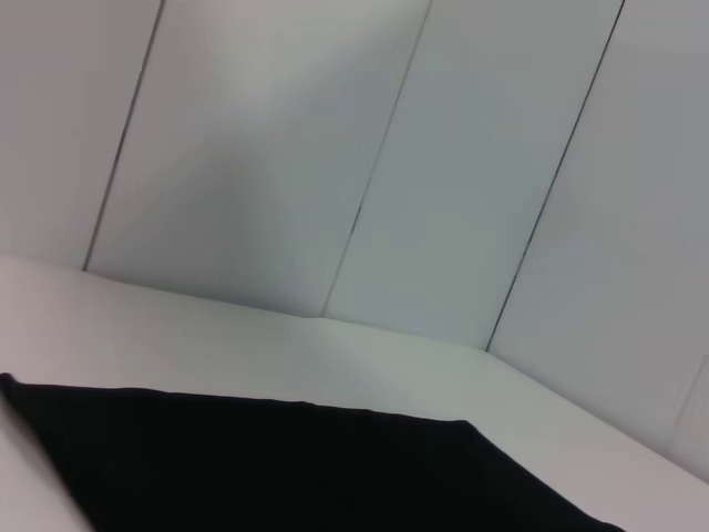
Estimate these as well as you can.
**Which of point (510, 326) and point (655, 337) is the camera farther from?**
Point (510, 326)

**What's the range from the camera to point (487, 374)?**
1151mm

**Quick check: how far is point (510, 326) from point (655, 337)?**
294mm

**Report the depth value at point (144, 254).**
951mm

